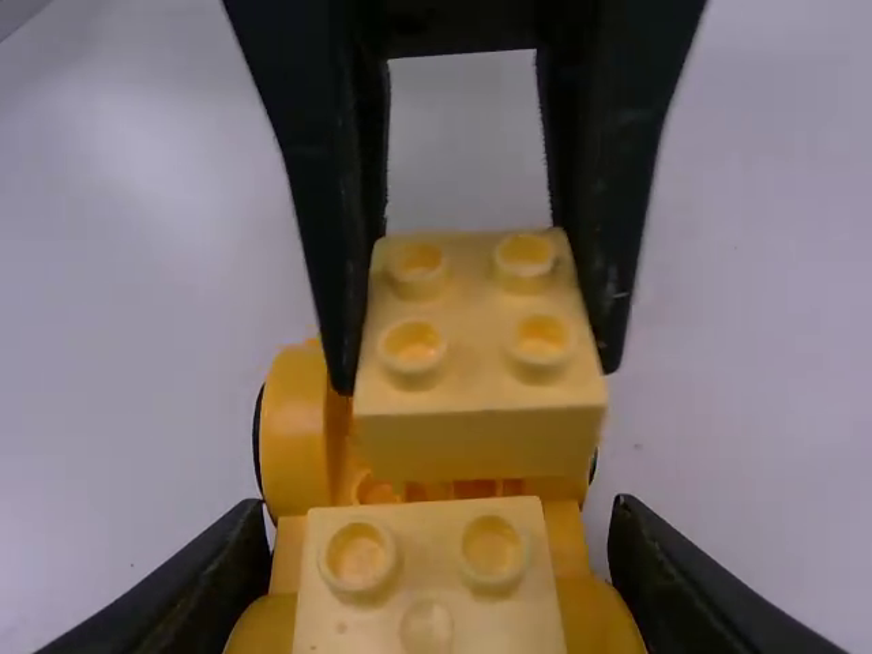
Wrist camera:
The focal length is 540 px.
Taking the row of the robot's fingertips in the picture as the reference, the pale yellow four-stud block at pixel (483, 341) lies above it.
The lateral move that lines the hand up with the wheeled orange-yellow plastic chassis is 0.02m to the right.
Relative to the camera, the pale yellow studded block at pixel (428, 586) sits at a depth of 0.07m.
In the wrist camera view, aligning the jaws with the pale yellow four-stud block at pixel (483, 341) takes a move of 0.01m to the right and 0.04m up.
